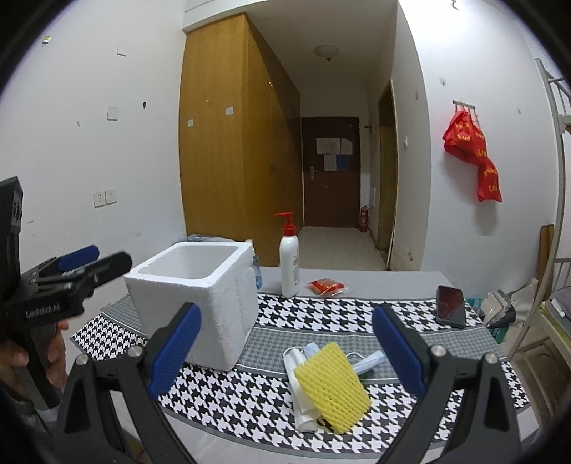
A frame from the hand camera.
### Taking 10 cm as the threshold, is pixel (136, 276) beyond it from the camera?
Yes

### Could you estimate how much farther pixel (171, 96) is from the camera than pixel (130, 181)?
18.0 cm

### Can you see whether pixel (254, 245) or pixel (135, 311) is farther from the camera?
Pixel (254, 245)

